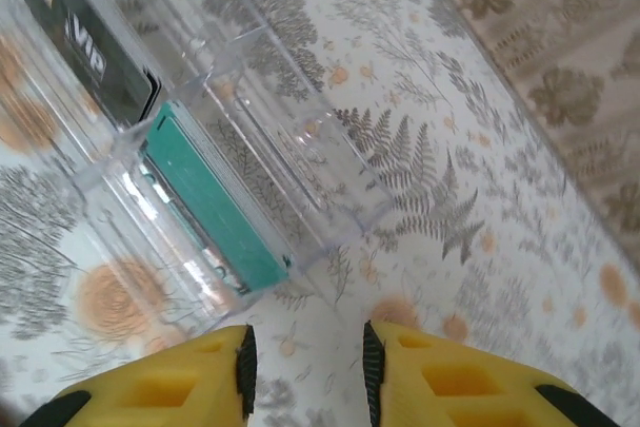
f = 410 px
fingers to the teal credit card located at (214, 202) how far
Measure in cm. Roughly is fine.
approximately 11cm
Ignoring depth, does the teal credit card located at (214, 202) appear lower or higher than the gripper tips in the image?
higher
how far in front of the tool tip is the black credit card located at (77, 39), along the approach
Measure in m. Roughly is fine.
approximately 0.14m
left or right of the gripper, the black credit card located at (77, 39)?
left
